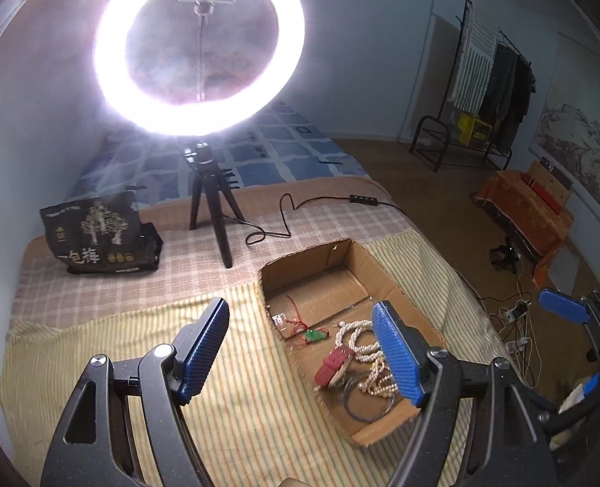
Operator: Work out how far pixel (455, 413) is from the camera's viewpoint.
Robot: approximately 45 mm
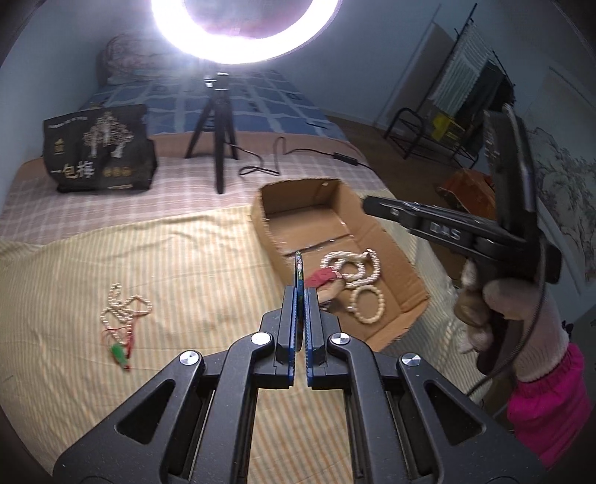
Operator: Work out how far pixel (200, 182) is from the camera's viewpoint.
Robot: approximately 380 mm
